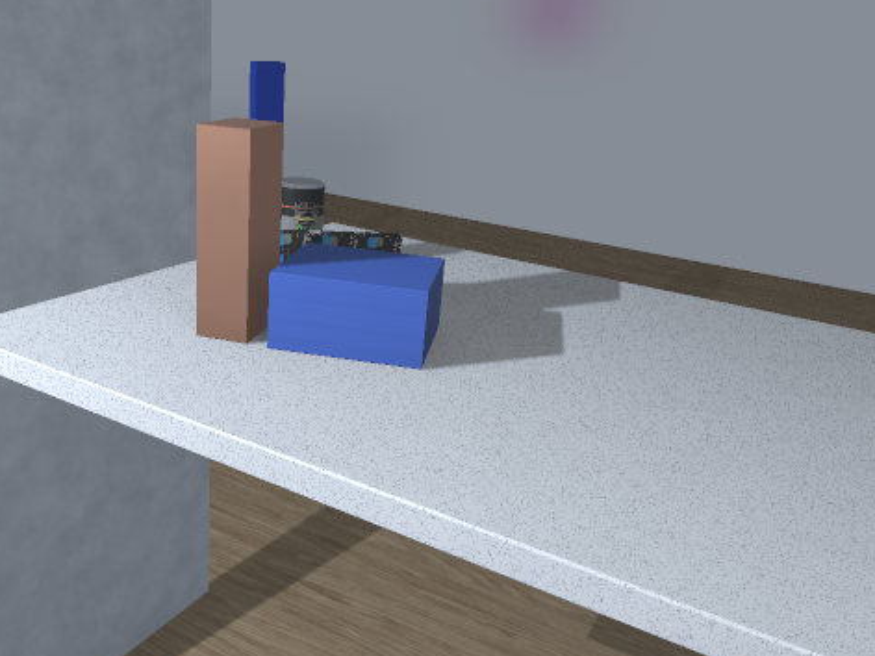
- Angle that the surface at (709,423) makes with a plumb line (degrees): 90
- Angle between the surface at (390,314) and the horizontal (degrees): 90
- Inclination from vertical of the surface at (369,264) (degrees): 90
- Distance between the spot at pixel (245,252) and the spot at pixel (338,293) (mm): 104
